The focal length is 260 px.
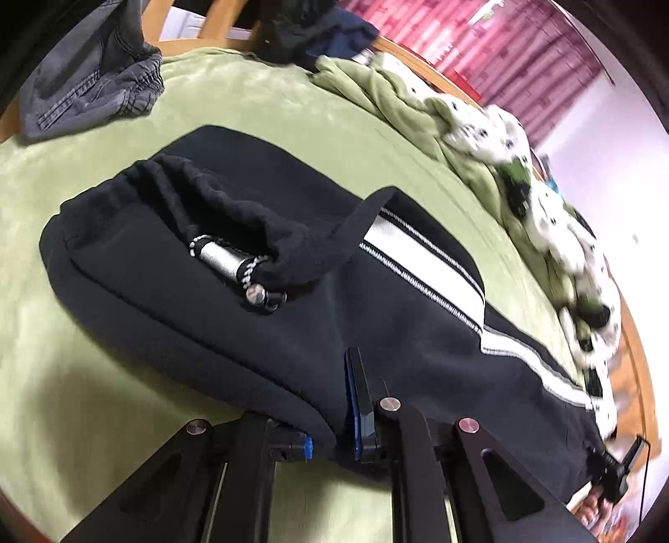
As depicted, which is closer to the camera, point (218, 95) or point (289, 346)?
point (289, 346)

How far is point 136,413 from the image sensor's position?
85mm

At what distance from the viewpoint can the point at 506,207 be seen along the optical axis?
63.9cm

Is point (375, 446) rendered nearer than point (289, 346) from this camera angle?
Yes

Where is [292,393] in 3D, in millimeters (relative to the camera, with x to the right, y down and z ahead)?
(-14, 38, 91)

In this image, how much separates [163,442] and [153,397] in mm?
22

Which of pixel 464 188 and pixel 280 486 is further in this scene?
pixel 464 188

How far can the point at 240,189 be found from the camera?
15.8 centimetres

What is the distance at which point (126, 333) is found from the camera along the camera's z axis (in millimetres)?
73

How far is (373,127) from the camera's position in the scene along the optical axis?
508 mm

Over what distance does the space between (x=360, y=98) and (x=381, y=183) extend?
17.16 inches

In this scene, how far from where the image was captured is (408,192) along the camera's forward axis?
0.374m

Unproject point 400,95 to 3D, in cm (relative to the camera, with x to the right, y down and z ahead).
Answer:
(19.2, -53.8, 53.8)

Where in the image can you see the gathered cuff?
[234,209]

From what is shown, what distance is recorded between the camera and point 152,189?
11.9 centimetres

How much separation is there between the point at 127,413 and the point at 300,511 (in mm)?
99

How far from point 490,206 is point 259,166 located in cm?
73.6

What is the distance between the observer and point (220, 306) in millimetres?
97
